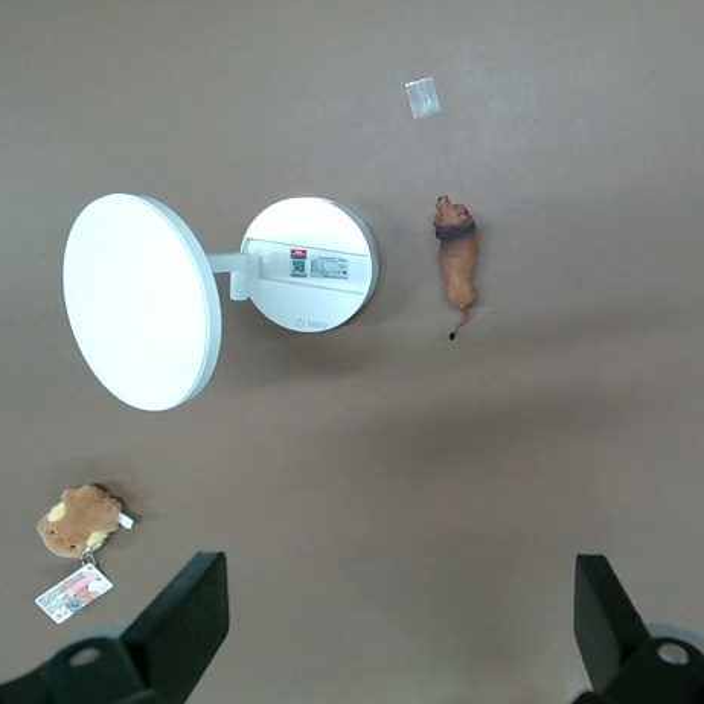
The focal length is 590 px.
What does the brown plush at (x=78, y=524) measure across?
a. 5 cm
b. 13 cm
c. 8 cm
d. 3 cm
c.
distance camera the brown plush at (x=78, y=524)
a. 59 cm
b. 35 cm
a.
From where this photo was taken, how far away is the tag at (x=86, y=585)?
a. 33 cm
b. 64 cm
b.
